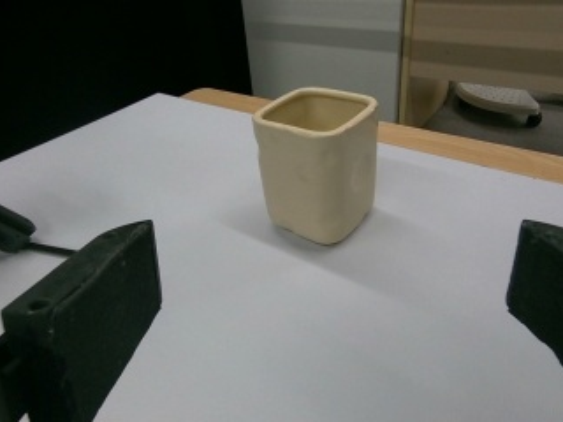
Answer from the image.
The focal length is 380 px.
camera to the spot at pixel [433, 129] distance pls
176.5 cm

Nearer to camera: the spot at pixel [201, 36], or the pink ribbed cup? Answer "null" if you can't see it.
null

Can the camera see the cup right now? True or false?
True

